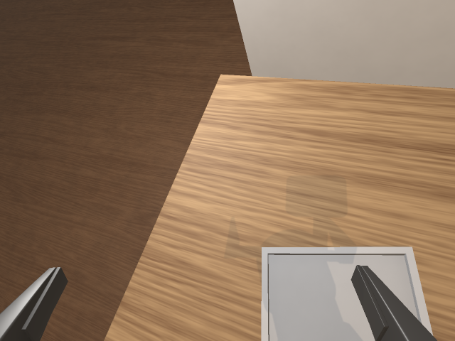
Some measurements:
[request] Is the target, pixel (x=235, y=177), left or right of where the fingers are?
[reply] Right
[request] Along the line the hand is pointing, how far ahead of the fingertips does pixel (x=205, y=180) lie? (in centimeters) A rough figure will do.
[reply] 29 centimeters
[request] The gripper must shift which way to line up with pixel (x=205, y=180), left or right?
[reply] Left
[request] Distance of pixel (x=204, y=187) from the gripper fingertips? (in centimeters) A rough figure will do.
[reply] 33 centimeters
